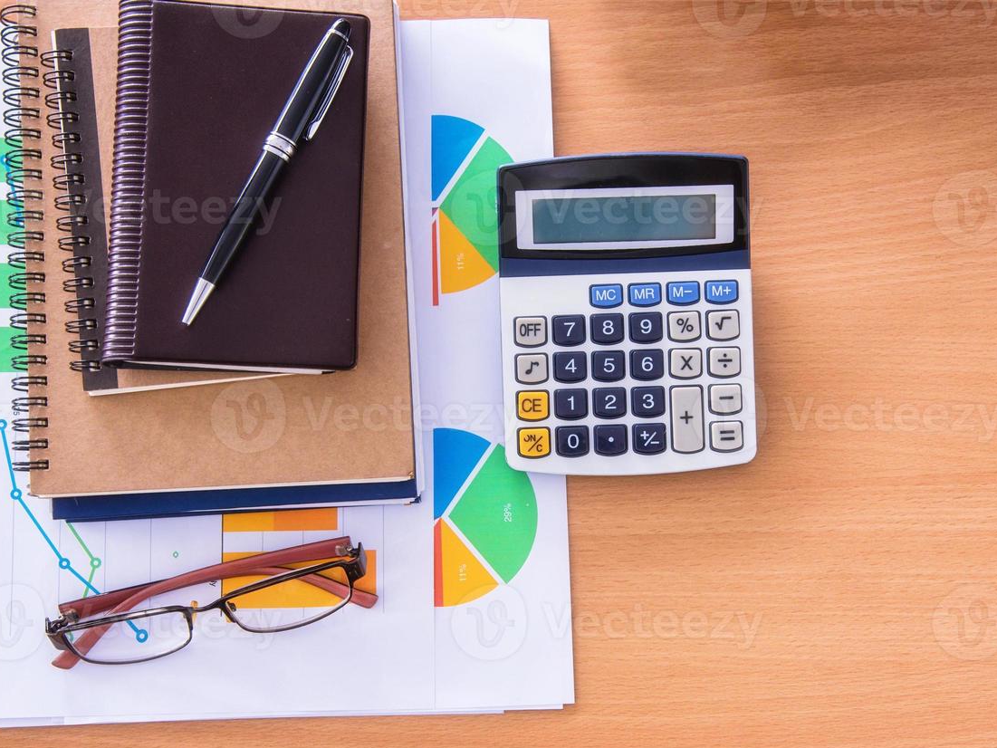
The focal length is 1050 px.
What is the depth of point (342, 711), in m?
0.46
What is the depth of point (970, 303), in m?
0.47
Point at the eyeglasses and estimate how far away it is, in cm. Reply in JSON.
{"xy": [239, 606], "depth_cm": 46.4}
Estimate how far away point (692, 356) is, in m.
0.45
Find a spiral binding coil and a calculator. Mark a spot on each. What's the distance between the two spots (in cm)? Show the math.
Spiral binding coil: pixel (71, 209), depth ≈ 44.1 cm
Calculator: pixel (627, 314), depth ≈ 45.1 cm
Offset in the image plane ≈ 23.9 cm
Depth offset = 45.1 - 44.1 = 1.0 cm
Straight-line distance = √(offset in the image plane² + depth offset²) = √(23.9² + 1.0²) = 23.9 cm
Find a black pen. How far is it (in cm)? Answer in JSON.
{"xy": [277, 152], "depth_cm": 41.8}
